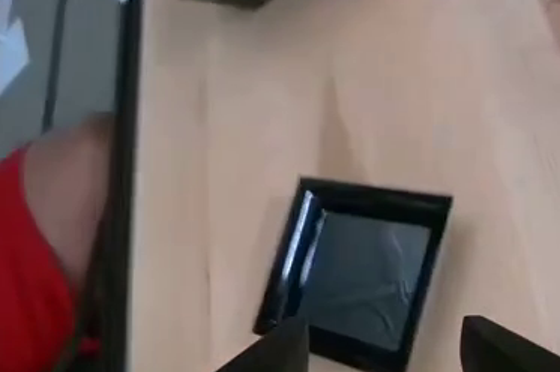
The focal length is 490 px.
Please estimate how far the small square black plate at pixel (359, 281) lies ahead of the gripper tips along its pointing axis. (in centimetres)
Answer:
6.5 centimetres
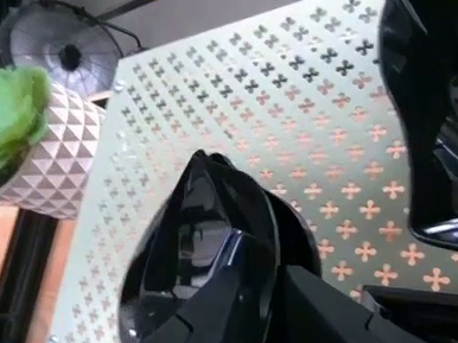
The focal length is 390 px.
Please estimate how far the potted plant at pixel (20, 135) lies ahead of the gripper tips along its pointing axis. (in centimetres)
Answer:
22.5 centimetres
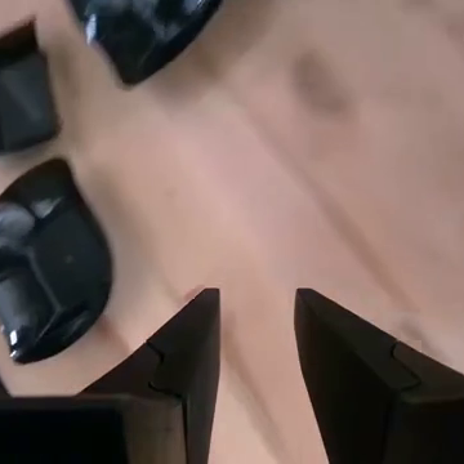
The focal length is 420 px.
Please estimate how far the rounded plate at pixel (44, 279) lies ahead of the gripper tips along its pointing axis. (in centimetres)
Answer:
8.9 centimetres
